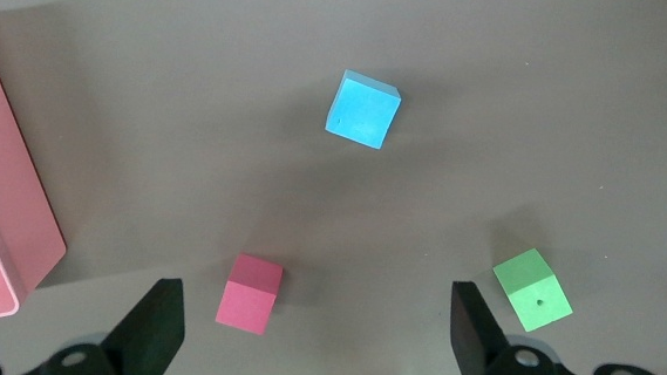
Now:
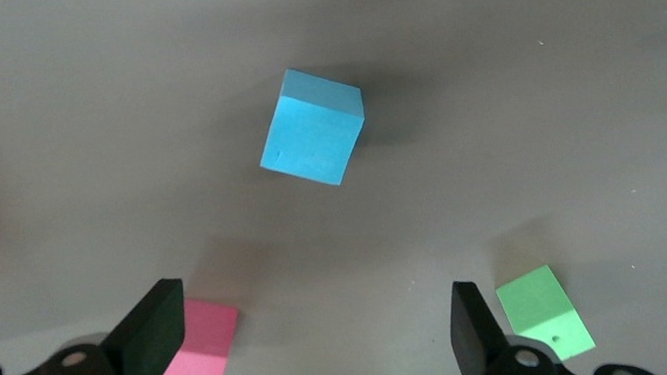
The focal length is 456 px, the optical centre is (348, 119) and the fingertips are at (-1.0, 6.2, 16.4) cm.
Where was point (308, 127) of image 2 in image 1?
[362, 102]
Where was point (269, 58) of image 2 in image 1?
[333, 61]
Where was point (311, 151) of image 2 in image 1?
[362, 121]
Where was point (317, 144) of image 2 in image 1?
[366, 116]
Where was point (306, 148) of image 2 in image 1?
[359, 118]
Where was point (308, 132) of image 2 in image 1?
[361, 106]
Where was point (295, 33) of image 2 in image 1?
[355, 45]
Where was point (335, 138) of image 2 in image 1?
[380, 113]
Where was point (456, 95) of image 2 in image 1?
[466, 97]
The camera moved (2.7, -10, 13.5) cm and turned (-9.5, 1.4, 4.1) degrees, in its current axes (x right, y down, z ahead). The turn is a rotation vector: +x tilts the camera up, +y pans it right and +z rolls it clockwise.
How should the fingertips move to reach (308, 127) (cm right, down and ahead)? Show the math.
Match in image 1: (362, 102)
Lens distortion: small
Without the rotation = (362, 102) rotated by (9.5, -1.4, -4.1) degrees = (347, 25)
Disparity in y = 25 - 127 = -102 px
Pixels from centre = 25 - 119 = -94 px
Depth = (focal length * move down - pixels from centre * move ahead) / disparity = (456 * (-10) - (-94) * 13.5) / (-102) = (-4560 - (-1269)) / (-102) = -3291 / (-102) = 32.3 cm
Right of the camera = (x - centre x) * depth / focal length = (308 - 348) * 32.3 / 456 = -2.8 cm
Down from the camera = (y - centre y) * depth / focal length = (127 - 119) * 32.3 / 456 = 0.6 cm
Offset = (right, down, depth) - fingertips = (-2.8, 0.6, 32.3) - (-1.0, 6.2, 16.4) = (-1.8, -5.6, 15.9) cm
Would closing now pinch that exact spot? no
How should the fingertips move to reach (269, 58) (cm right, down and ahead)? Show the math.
Match in image 1: (333, 61)
Lens distortion: small
Without the rotation = (333, 61) rotated by (9.5, -1.4, -4.1) degrees = (314, -17)
Disparity in y = -17 - 58 = -75 px
Pixels from centre = -17 - 119 = -136 px
Depth = (focal length * move down - pixels from centre * move ahead) / disparity = (456 * (-10) - (-136) * 13.5) / (-75) = (-4560 - (-1836)) / (-75) = -2724 / (-75) = 36.3 cm
Right of the camera = (x - centre x) * depth / focal length = (269 - 348) * 36.3 / 456 = -6.3 cm
Down from the camera = (y - centre y) * depth / focal length = (58 - 119) * 36.3 / 456 = -4.9 cm
Offset = (right, down, depth) - fingertips = (-6.3, -4.9, 36.3) - (-1.0, 6.2, 16.4) = (-5.3, -11.1, 19.9) cm
Would closing now pinch that exact spot? no
